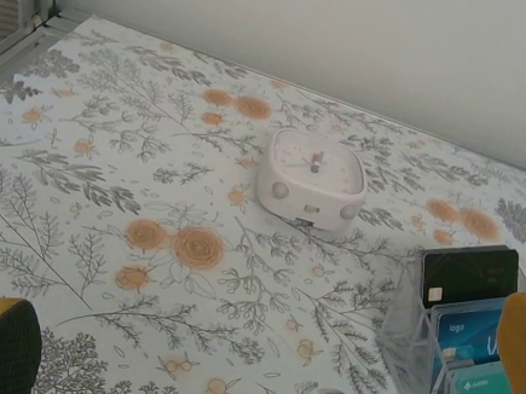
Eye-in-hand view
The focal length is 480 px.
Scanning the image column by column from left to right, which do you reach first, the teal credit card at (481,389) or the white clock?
the white clock
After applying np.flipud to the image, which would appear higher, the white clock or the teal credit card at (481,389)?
the teal credit card
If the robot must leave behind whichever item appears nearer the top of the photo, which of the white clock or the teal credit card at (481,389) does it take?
the teal credit card
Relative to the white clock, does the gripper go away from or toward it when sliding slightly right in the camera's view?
toward
